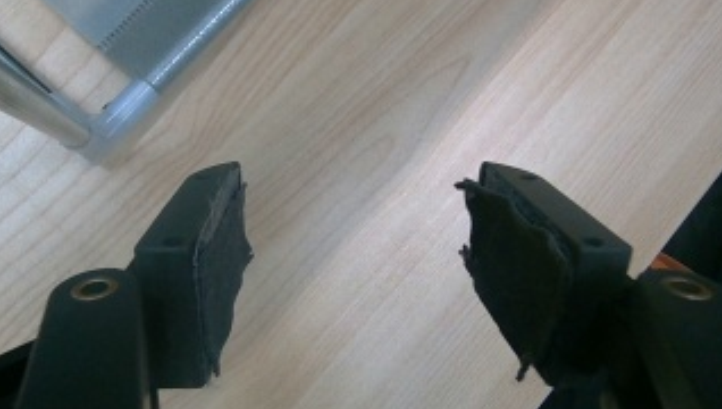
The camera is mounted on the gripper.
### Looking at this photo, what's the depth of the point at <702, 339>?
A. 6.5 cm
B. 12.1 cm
A. 6.5 cm

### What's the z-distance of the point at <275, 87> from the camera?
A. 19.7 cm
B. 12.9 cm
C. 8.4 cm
A. 19.7 cm

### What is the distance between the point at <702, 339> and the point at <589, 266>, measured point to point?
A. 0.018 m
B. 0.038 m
A. 0.018 m

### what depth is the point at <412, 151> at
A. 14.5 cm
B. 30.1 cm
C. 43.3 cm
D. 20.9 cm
D. 20.9 cm

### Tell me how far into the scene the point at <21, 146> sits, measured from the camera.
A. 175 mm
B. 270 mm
A. 175 mm

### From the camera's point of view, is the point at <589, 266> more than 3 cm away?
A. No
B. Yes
B. Yes

